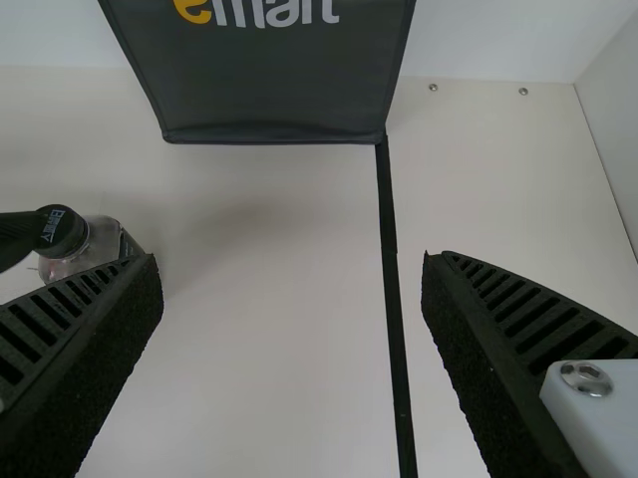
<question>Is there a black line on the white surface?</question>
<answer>Yes, a black line runs down the white surface.</answer>
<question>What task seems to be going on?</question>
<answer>Possibly picking up or moving a bottle</answer>
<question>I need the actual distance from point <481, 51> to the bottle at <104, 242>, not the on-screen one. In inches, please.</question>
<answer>roughly 21.6 inches</answer>
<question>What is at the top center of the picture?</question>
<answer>A dark grey object with an emart logo</answer>
